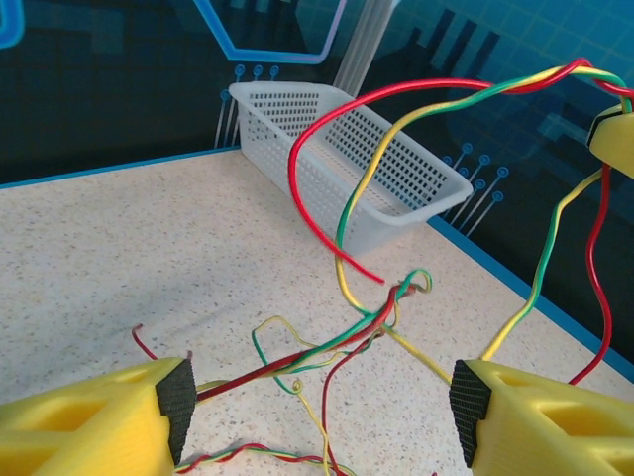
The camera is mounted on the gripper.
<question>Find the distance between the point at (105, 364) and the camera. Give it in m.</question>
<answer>~0.323 m</answer>
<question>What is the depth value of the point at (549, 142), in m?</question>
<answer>~0.591 m</answer>
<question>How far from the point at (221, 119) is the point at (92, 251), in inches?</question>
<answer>~12.3 in</answer>
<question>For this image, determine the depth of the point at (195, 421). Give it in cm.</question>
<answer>~31.4 cm</answer>
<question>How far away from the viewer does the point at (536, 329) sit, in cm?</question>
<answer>~56.6 cm</answer>
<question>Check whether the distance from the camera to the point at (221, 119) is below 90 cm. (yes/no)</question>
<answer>yes</answer>
